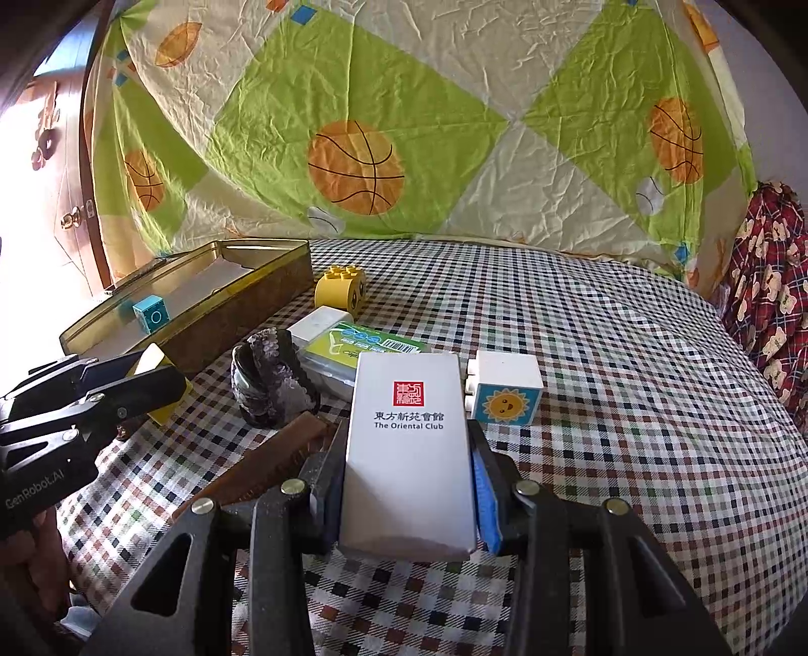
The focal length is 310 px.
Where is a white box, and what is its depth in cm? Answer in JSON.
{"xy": [408, 495], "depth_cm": 8.6}
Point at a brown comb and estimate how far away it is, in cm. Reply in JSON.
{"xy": [265, 466], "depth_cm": 12.3}
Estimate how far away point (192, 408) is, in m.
0.180
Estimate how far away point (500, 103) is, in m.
0.329
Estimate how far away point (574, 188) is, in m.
0.379
